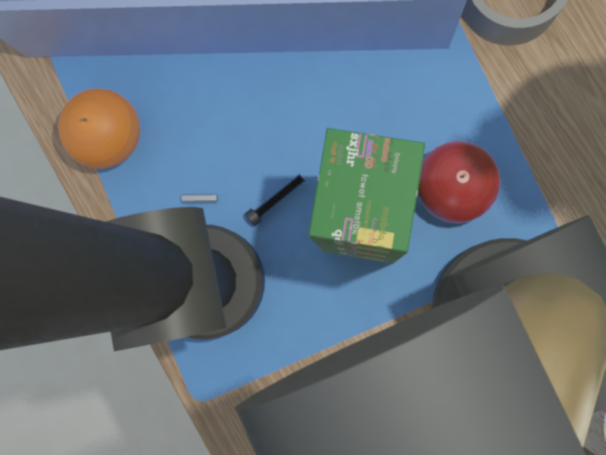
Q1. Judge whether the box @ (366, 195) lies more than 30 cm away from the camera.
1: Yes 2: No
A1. 1

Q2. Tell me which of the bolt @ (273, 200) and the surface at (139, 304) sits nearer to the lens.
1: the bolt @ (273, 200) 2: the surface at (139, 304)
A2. 2

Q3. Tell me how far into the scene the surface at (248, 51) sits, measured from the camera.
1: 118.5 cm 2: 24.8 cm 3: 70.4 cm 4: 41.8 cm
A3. 3

